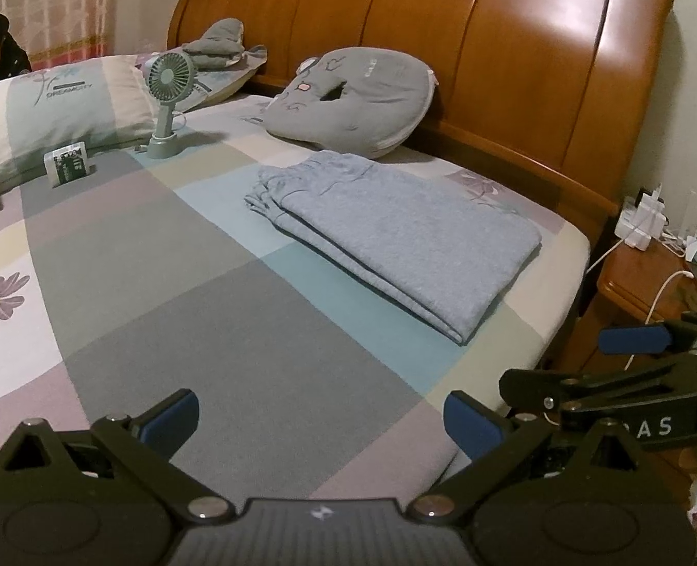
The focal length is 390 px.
From where this photo was taken, how far away is pixel (374,81) in centimeters? No need to be exact. Answer in JSON.
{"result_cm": 68}
From where this photo was taken, how far away is pixel (216,255) in centimeters? No need to be exact. Answer in JSON.
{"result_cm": 43}
From where this photo was taken, how far away is the card box near (67,164) in centimeters? No need to be exact. Answer in JSON.
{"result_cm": 54}
From where this photo was taken, how far away is the small green fan near (168,105) in centimeters? No need to be exact. Answer in JSON.
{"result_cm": 61}
From where this photo was taken, how far away is the grey cushion near (356,100) in centimeters? No need to be exact. Answer in JSON.
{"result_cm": 69}
